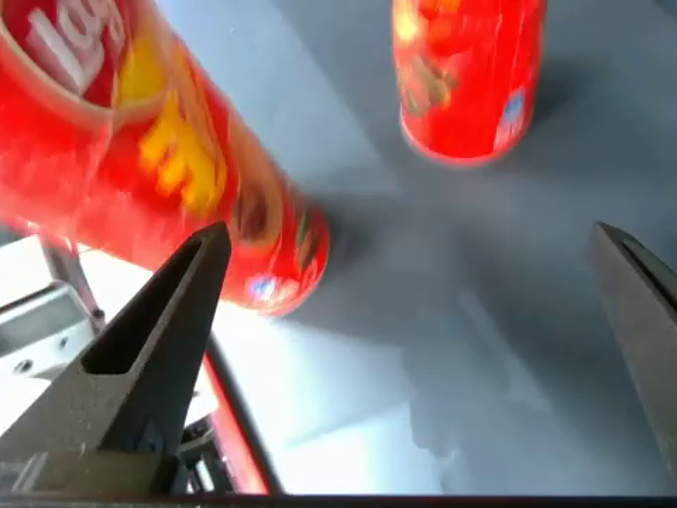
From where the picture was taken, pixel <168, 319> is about 8.9 cm away.
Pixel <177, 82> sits 10.8 cm from the camera.
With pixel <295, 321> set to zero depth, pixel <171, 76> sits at -12.0 cm.
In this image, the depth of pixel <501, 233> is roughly 21.6 cm.
